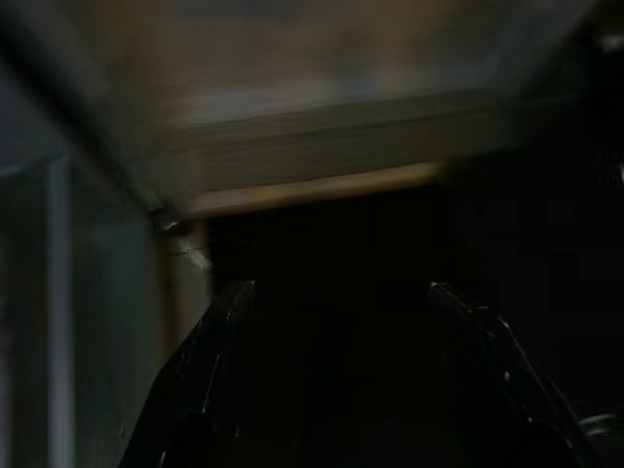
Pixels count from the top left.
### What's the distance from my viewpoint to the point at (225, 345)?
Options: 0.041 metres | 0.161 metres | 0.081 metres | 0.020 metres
0.081 metres

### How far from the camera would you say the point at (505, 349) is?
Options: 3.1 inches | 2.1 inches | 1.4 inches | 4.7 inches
3.1 inches

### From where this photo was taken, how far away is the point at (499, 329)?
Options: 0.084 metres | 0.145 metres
0.084 metres

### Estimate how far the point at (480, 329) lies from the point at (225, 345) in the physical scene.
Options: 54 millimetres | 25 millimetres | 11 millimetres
54 millimetres

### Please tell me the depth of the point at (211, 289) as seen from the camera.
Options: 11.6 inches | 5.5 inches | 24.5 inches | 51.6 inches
24.5 inches

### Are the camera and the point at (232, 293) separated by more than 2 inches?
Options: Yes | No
Yes

